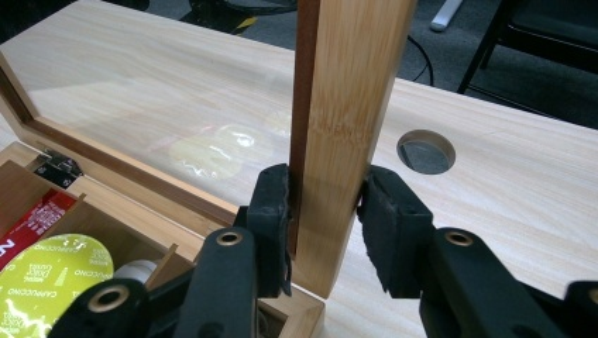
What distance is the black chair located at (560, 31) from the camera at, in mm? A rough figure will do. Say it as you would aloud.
Seven hundred four millimetres

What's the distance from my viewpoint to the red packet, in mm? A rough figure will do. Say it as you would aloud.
Two hundred one millimetres

